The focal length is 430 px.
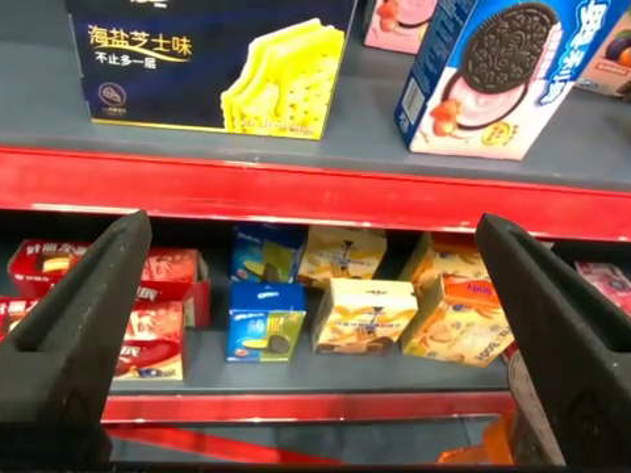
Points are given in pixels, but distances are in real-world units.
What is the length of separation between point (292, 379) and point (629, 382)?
53.9 cm

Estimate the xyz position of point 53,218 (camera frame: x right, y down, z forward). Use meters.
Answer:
(-0.406, -0.028, 0.636)

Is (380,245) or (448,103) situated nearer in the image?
(448,103)

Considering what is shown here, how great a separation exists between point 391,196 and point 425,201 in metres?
0.026

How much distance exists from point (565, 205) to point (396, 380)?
38.3cm

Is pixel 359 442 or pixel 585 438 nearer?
pixel 585 438

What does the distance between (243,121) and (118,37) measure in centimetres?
8.3

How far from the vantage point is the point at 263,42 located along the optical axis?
23.3 cm

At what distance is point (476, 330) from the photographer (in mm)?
617

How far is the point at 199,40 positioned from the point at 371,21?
0.211 metres

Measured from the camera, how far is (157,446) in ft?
2.716

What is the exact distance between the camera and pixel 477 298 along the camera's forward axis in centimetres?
56.1

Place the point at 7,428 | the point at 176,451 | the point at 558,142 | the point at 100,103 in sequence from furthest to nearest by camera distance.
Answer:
the point at 176,451 → the point at 558,142 → the point at 100,103 → the point at 7,428

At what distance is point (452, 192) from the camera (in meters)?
0.302

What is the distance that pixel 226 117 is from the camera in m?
0.263

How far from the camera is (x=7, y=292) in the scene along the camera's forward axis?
22.01 inches

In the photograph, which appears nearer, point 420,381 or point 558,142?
point 558,142

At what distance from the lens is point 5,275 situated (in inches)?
22.59

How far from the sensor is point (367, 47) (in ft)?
1.302

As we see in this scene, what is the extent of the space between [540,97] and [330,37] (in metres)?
0.145

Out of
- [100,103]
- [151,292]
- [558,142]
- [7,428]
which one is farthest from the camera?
[151,292]

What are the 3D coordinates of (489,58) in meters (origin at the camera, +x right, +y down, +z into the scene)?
(0.102, -0.105, 0.258)

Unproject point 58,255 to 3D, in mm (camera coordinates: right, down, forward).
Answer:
(-313, 23, 501)
